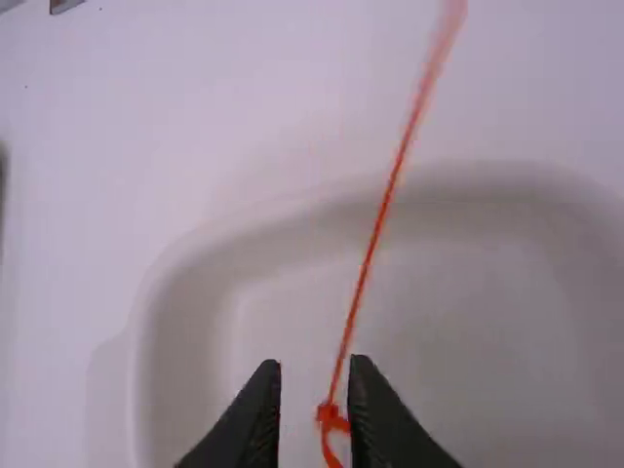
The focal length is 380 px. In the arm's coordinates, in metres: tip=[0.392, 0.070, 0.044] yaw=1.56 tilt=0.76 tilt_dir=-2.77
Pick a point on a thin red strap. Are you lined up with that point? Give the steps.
Thin red strap: at (330, 419)
Spot straight below the gripper: (376, 357)
Gap right in the picture ≈ -0.022 m
Gap up in the picture ≈ -0.027 m
Picture right, in the arm's axes = (cos(yaw), sin(yaw)) = (cos(1.56), sin(1.56)) = (0.011, 1.000)
Picture up, in the arm's axes = (-sin(yaw), cos(yaw)) = (-1.000, 0.011)
Move = gap right × picture right + gap up × picture up = -0.022 × (0.011, 1.000) + (-0.027) × (-1.000, 0.011) = (0.027, -0.022) m
New position = tip + move = (0.392, 0.070) + (0.027, -0.022) = (0.419, 0.048) m
Length of the move = √(0.027² + (-0.022)²) = 0.035 m
Lined up (within 0.02 m)? 0.035 ≥ 0.02, so no
